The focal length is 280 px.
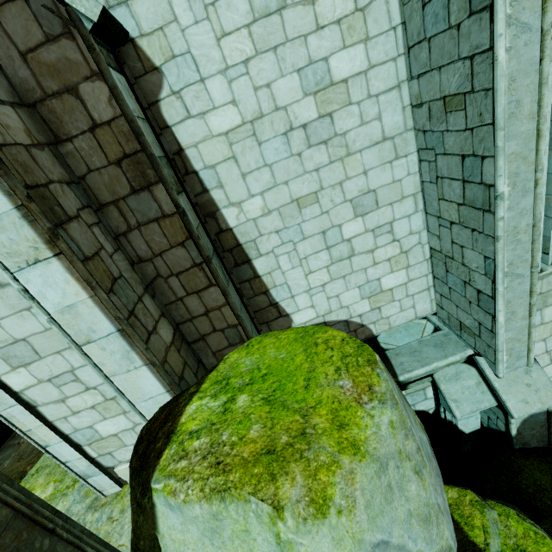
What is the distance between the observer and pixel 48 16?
2.76 metres

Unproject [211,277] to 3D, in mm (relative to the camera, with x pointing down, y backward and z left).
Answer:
(19, -4156, 968)

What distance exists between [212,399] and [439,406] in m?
5.42

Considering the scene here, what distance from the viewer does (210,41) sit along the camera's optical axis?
3545mm

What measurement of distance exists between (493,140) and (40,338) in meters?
5.80

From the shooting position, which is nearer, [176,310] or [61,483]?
[176,310]

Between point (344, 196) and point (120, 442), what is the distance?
17.7 feet

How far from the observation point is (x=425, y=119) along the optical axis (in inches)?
152

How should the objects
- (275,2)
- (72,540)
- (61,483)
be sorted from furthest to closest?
(61,483) → (275,2) → (72,540)

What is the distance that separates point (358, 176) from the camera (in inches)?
176

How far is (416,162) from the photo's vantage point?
4500 mm

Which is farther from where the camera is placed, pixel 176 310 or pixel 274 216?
pixel 274 216

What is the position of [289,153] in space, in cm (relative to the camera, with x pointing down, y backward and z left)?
(-188, -421, -20)

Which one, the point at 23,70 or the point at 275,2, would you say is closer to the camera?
the point at 23,70

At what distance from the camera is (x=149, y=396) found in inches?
144

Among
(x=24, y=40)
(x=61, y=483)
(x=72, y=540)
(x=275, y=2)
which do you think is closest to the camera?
(x=72, y=540)

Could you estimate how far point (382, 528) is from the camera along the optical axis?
60.3 inches

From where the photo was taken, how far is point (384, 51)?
12.5 ft

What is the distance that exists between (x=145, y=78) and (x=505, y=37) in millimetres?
4010

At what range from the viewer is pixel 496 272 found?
3.70 meters

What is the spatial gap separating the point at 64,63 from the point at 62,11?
17.3 inches

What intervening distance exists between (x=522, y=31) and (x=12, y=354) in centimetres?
661

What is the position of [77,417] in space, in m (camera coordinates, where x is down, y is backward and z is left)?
(2.10, -4.09, 2.94)
